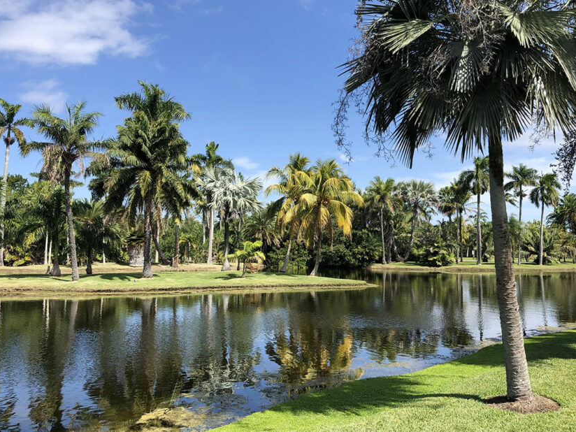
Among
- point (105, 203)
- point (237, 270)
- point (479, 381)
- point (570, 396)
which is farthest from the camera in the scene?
point (237, 270)

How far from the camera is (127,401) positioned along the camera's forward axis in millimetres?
9531

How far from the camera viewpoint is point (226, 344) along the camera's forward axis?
15.2 meters

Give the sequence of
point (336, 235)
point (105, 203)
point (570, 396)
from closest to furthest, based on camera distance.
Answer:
point (570, 396), point (105, 203), point (336, 235)

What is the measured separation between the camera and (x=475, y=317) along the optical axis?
841 inches

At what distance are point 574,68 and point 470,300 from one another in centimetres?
2501

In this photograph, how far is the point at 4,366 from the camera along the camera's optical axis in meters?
12.0

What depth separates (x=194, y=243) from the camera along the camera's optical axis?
64.6m

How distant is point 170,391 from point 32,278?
1112 inches

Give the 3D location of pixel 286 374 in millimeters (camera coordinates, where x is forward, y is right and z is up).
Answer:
(11616, -44, -4723)

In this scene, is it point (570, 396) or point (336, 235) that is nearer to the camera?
point (570, 396)

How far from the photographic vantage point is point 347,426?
6.69m

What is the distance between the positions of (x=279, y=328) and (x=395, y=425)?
1202 cm

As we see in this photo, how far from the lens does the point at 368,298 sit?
1163 inches

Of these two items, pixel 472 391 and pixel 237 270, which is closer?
pixel 472 391

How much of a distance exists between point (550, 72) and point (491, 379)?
6634mm

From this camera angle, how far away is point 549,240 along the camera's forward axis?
7395 cm

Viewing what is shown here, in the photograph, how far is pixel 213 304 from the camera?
83.2ft

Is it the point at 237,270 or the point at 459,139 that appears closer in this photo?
the point at 459,139

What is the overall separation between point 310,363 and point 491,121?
30.3ft

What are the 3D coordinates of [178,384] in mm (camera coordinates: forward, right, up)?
(10668, -2961, -4566)

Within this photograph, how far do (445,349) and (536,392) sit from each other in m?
7.08

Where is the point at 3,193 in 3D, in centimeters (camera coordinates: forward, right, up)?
(3863, -2758, 213)
